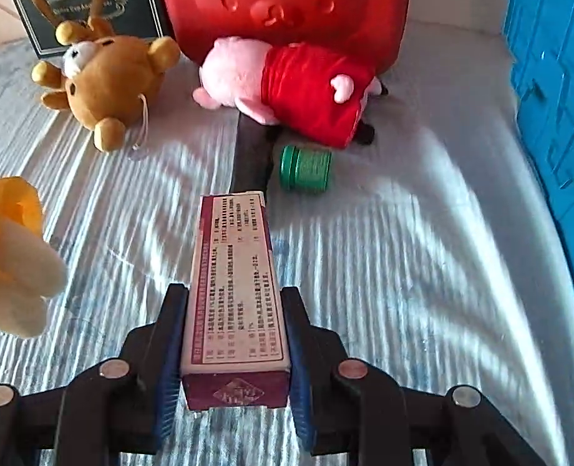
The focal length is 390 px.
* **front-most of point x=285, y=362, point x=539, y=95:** point x=285, y=362
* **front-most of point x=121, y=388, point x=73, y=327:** point x=121, y=388
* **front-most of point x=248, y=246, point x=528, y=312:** point x=248, y=246
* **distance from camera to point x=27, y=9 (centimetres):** 44.3
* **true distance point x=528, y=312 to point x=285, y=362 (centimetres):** 28.6
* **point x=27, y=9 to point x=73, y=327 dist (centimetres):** 53.6
